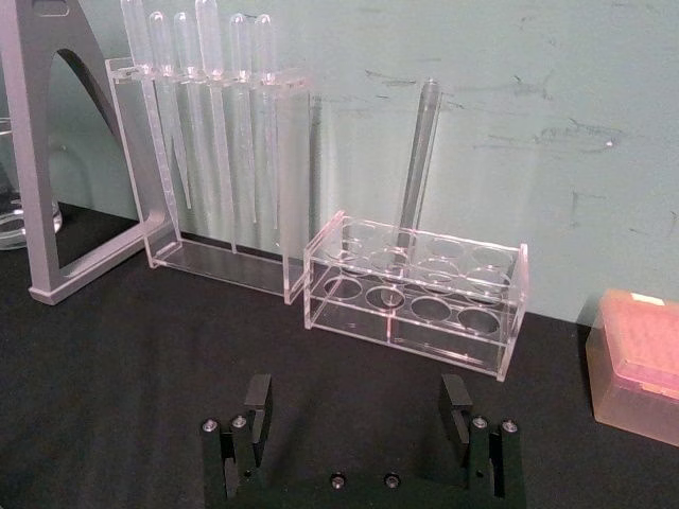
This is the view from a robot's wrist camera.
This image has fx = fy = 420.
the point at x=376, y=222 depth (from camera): 38.0 cm
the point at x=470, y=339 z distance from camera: 32.6 cm
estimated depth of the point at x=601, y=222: 31.2 cm
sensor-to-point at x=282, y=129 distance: 32.6 cm
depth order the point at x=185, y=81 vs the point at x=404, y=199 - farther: The point at x=404, y=199
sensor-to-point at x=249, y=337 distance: 32.8 cm
